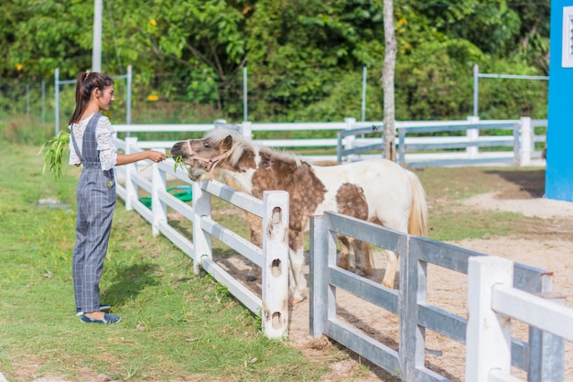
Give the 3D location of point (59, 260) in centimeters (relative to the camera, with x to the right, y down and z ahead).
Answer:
(-258, 79, 923)

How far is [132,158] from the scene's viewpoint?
6484mm

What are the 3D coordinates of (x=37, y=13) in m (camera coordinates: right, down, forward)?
(-9.99, -7.11, 32.44)

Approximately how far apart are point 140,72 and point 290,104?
6.25 meters

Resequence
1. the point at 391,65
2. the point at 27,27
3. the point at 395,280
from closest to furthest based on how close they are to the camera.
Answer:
the point at 395,280 → the point at 391,65 → the point at 27,27

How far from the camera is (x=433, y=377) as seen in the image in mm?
4496

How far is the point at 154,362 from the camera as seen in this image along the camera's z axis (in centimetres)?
569

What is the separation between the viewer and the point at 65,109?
88.7ft

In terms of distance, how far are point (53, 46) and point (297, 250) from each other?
27045 millimetres

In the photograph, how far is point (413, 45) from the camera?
27828mm

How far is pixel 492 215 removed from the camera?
12148 mm

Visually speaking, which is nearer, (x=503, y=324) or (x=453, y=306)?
(x=503, y=324)

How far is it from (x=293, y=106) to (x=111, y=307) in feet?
62.5

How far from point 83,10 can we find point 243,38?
6854mm

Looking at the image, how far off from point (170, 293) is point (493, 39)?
24.2m

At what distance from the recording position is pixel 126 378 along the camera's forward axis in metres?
5.34

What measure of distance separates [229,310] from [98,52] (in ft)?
38.0

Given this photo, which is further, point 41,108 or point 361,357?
point 41,108

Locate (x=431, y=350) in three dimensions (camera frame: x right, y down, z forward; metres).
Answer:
(1.01, 1.10, 5.62)

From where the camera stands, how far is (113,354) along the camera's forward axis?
19.1 ft

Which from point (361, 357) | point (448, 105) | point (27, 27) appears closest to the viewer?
point (361, 357)

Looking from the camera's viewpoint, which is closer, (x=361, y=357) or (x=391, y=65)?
(x=361, y=357)

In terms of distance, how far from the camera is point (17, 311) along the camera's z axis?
7.06 meters
